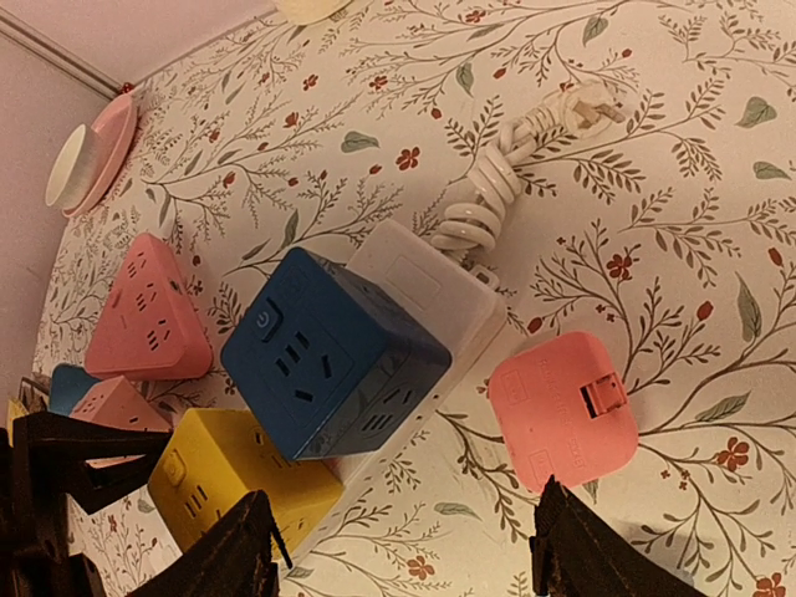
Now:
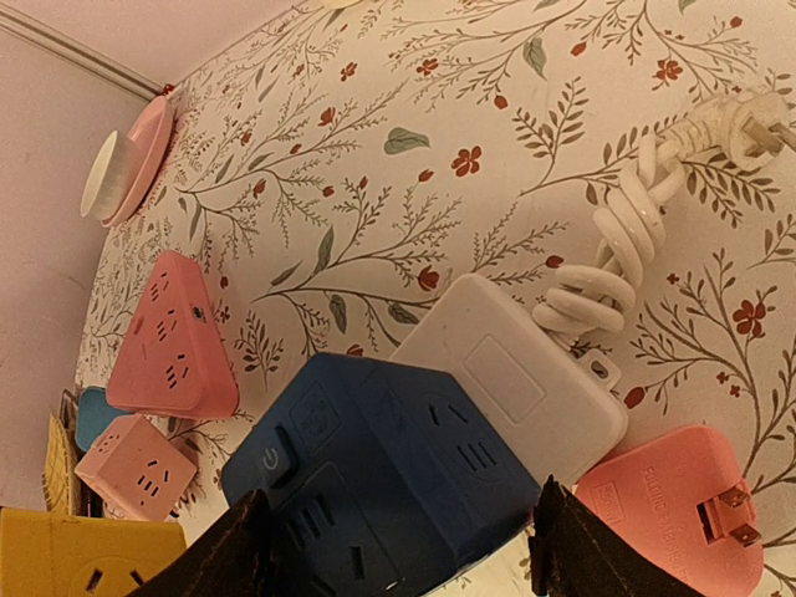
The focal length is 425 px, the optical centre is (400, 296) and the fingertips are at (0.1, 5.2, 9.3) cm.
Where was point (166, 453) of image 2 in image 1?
[145, 412]
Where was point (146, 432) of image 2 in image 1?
[127, 392]
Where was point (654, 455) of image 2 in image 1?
[546, 351]
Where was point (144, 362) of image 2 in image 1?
[124, 331]
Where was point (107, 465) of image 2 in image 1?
[95, 419]
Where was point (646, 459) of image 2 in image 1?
[540, 354]
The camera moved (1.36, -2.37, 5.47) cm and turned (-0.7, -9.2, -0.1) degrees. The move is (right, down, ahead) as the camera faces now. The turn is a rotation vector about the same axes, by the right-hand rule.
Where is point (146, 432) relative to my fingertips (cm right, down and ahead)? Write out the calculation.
Same point in image 1: (127, 392)
Lens distortion: large, but it mostly cancels out here
Corrected for the turn = (127, 392) rotated by (0.7, 9.2, 0.1) degrees = (215, 379)
Shift in x = 215 − 146 = 69 px
Pixels from centre = 215 − 400 = -185 px
Depth = (focal length × move right − pixels from centre × move ahead) ÷ shift = (425 × 1.36 − (-185) × 5.47) ÷ 69 = (578 − (-1011.95)) ÷ 69 = 1589.95 ÷ 69 = 23.0 cm
Right of the camera ≈ -16.3 cm
Down from the camera ≈ 8.7 cm
Offset = (right, down, depth) − fingertips = (-16.3, 8.7, 23.0) − (0.1, 5.2, 9.3) = (-16.4, 3.5, 13.7) cm
Would closing now pinch that exact spot? no
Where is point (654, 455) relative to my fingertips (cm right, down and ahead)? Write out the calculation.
Same point in image 1: (546, 351)
Lens distortion: too large to triangulate
Estimated depth ≈ 10.9 cm
Right of the camera ≈ 7.9 cm
Down from the camera ≈ 5.0 cm
Offset = (right, down, depth) − fingertips = (7.9, 5.0, 10.9) − (0.1, 5.2, 9.3) = (7.8, -0.2, 1.6) cm
Would closing now pinch that exact spot? no
